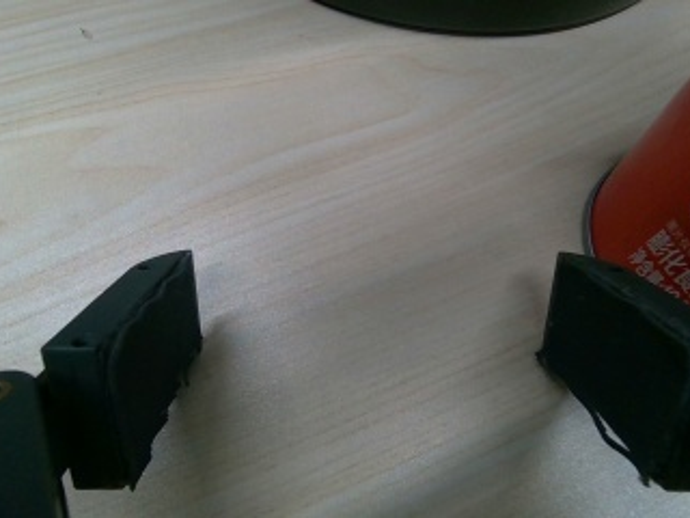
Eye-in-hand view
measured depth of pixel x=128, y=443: 6.3 cm
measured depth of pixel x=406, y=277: 11.3 cm
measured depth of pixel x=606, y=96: 14.4 cm
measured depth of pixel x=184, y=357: 8.2 cm
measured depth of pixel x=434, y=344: 10.5 cm
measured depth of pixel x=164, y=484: 9.1 cm
